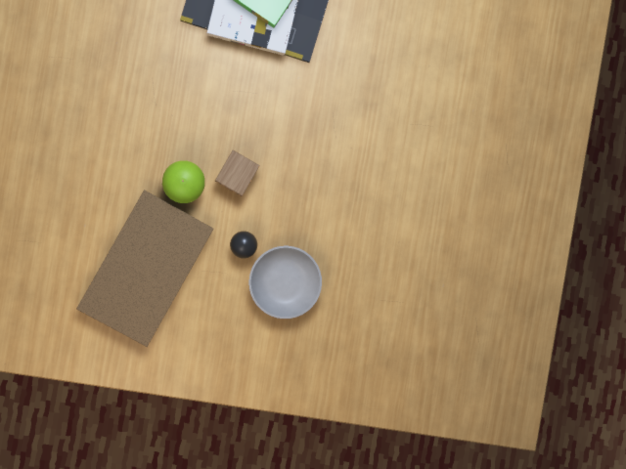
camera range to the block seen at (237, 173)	1.40 m
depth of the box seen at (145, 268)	1.40 m
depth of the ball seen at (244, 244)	1.39 m
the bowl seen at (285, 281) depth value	1.44 m
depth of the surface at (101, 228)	1.41 m
